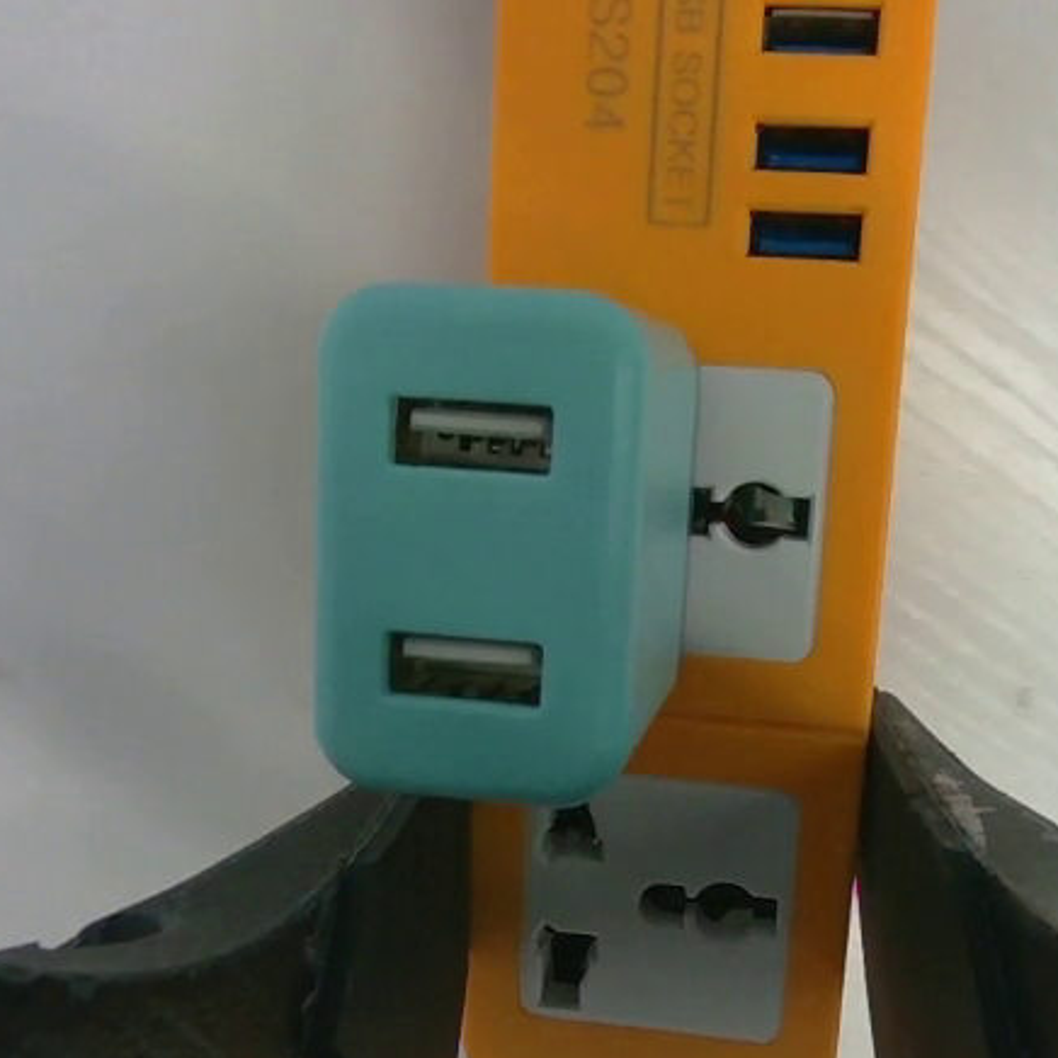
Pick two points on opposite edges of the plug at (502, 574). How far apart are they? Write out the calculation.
True size: about 3.8 cm
Edges: (495, 798), (512, 289)
Size in the image = sqrt((512 - 495)^2 + (798 - 289)^2) = 509 px
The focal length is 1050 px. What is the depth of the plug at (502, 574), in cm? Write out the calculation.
Depth = focal length * true size / size in the image = 1050 * 3.8 / 509 = 7.8 cm
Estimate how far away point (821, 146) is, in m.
0.113
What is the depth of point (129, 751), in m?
0.155
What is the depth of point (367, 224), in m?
0.146
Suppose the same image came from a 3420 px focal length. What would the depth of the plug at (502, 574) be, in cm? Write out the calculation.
Depth = focal length * true size / size in the image = 3420 * 3.8 / 509 = 25.5 cm
